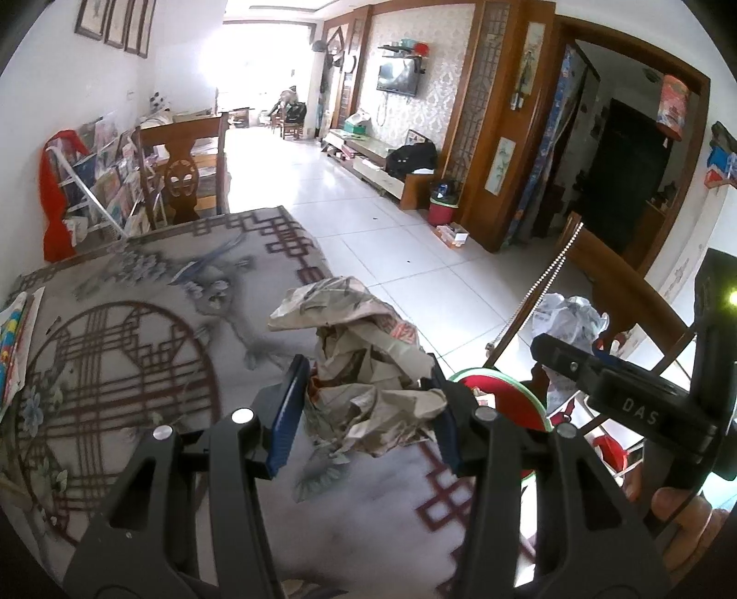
- Is the table at <138, 369> in excess of 0.5 metres from the lens?
[a] Yes
[b] No
- b
- Tell me which of the point at <181, 368> and the crumpled brownish newspaper wad at <364, 369> is more distant from the lens.
[a] the point at <181, 368>
[b] the crumpled brownish newspaper wad at <364, 369>
- a
- between the point at <476, 249> and the point at <154, 323> which is further from camera
[a] the point at <476, 249>
[b] the point at <154, 323>
- a
- How far back from the lens is the point at <330, 176>?
[a] 2.85 metres
[b] 1.34 metres
[c] 0.30 metres
[d] 0.63 metres
- a
